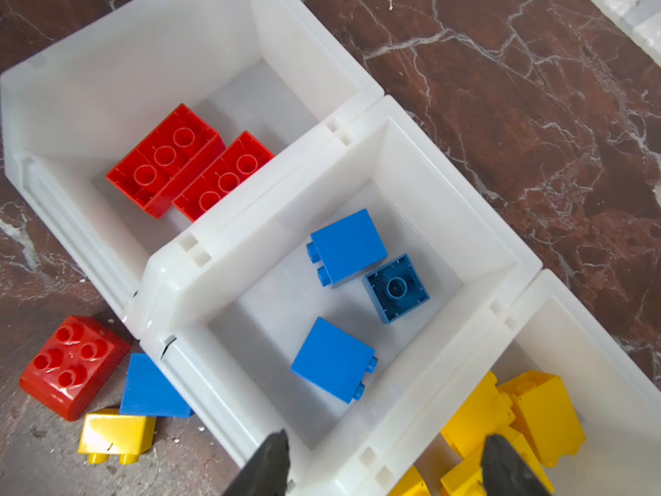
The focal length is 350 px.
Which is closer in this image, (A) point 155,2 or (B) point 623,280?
(A) point 155,2

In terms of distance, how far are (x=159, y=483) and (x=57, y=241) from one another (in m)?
0.156

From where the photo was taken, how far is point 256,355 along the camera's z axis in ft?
0.781

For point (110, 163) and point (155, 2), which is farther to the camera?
point (110, 163)

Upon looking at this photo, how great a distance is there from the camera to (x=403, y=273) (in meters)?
0.235

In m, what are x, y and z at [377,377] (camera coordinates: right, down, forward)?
(0.032, 0.079, 0.230)

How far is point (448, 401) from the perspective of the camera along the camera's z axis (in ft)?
0.520

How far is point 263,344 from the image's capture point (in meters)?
0.240

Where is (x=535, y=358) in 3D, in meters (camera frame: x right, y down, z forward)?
(0.142, 0.072, 0.229)

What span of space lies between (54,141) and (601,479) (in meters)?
0.358

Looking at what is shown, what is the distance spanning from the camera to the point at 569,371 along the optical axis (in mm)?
198

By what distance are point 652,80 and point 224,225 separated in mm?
389

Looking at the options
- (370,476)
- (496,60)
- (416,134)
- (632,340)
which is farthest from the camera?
(496,60)

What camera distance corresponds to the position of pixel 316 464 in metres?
0.194

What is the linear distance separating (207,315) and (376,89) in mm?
158

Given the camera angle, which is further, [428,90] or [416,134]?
[428,90]

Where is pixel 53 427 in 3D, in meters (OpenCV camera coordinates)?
(-0.159, 0.098, 0.233)

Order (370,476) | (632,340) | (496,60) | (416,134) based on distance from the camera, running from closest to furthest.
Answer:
1. (370,476)
2. (416,134)
3. (632,340)
4. (496,60)

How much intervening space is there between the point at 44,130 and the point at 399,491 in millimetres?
264

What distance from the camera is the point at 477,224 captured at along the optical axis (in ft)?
0.601

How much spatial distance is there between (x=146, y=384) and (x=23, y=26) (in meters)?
0.260

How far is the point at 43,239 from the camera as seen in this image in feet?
0.844

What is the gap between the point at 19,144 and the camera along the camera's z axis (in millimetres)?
212
